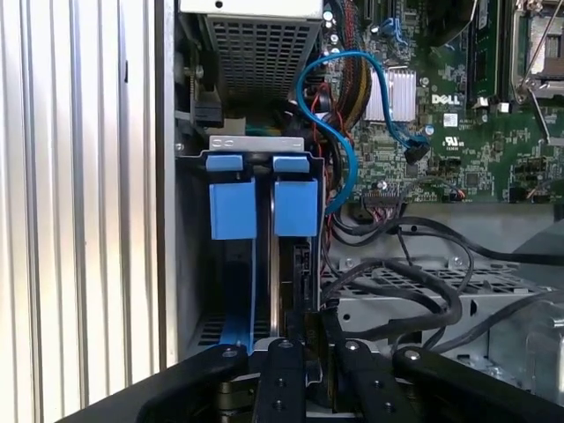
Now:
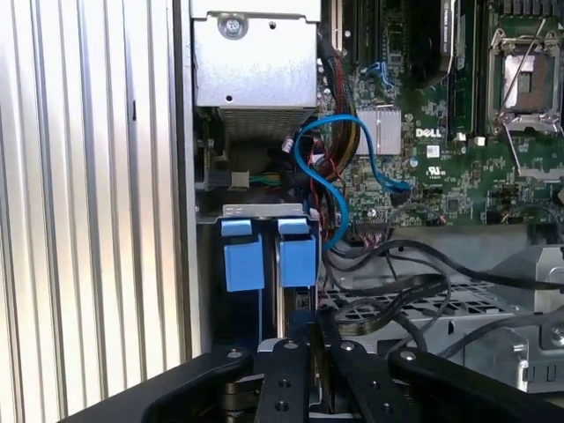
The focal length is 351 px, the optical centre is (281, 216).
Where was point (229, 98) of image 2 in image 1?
[219, 4]
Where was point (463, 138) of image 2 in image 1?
[485, 104]
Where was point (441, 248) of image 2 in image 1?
[457, 228]
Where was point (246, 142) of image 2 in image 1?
[245, 101]
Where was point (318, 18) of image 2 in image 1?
out of view
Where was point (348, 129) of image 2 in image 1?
[358, 79]
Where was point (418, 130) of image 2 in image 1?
[434, 97]
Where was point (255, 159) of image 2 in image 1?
[254, 118]
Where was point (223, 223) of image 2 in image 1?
[209, 157]
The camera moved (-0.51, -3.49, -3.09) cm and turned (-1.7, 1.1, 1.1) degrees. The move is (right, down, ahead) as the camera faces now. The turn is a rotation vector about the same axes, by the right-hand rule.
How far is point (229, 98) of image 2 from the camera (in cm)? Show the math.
In image 1: (219, 4)
Lens distortion: small
Without the rotation = (219, 4) rotated by (1.7, -1.1, -1.1) degrees = (207, -10)
Shift in y = -10 - 98 = -108 px
Pixels from centre = -10 - 216 = -226 px
Depth = (focal length * move down - pixels from centre * move ahead) / shift = (351 * (-3.49) - (-226) * (-3.09)) / (-108) = (-1224.99 - 698.34) / (-108) = -1923.33 / (-108) = 17.8 cm
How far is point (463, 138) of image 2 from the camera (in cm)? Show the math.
In image 1: (485, 104)
Lens distortion: small
Without the rotation = (485, 104) rotated by (1.7, -1.1, -1.1) degrees = (476, 90)
Shift in y = 90 - 138 = -48 px
Pixels from centre = 90 - 216 = -126 px
Depth = (focal length * move down - pixels from centre * move ahead) / shift = (351 * (-3.49) - (-126) * (-3.09)) / (-48) = (-1224.99 - 389.34) / (-48) = -1614.33 / (-48) = 33.6 cm
